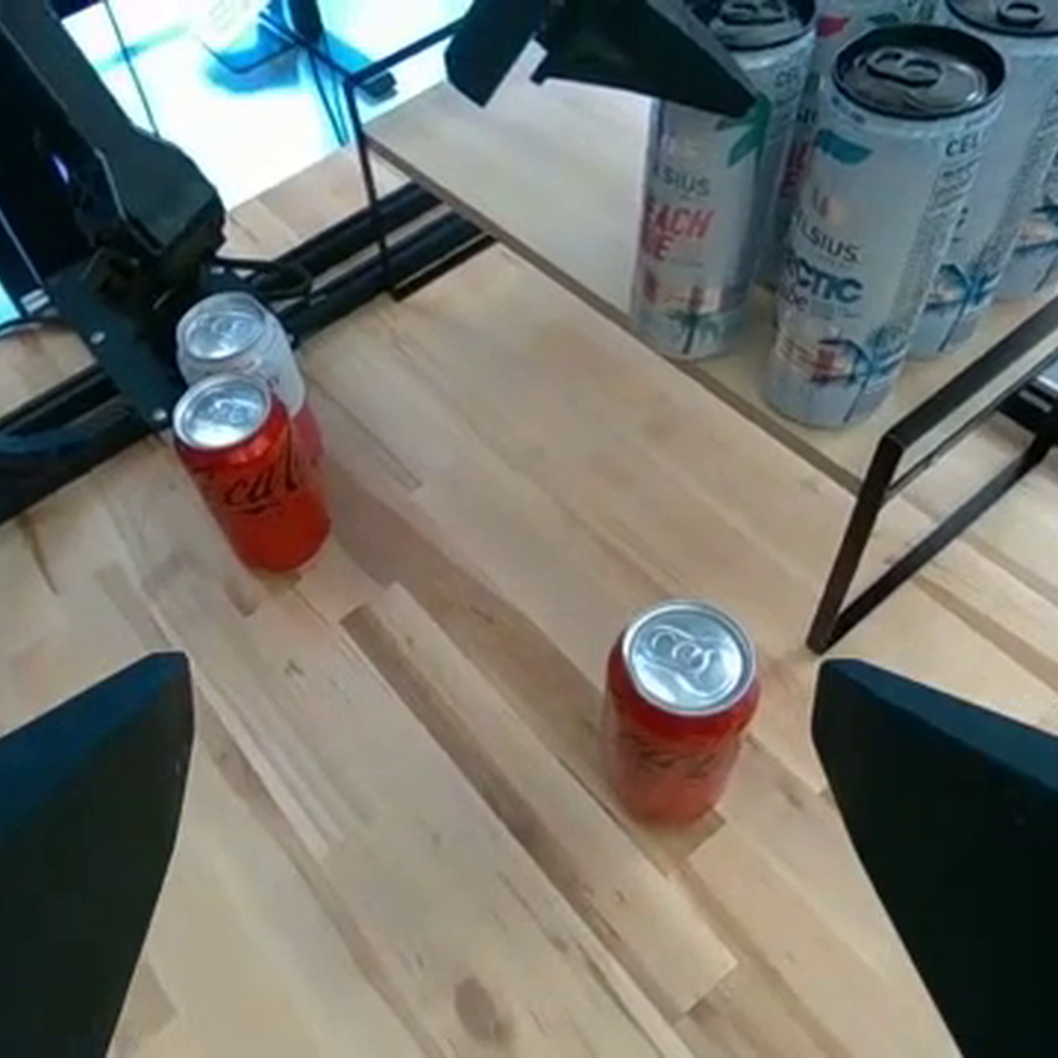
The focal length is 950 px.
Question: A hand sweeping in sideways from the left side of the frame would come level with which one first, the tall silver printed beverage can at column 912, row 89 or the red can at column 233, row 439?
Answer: The red can

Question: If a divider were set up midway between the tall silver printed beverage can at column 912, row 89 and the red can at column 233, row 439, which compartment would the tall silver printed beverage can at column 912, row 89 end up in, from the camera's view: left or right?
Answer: Right

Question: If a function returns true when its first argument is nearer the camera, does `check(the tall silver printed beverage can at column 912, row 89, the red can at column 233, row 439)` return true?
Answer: Yes

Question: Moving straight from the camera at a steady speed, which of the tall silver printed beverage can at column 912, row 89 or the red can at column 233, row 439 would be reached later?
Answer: The red can

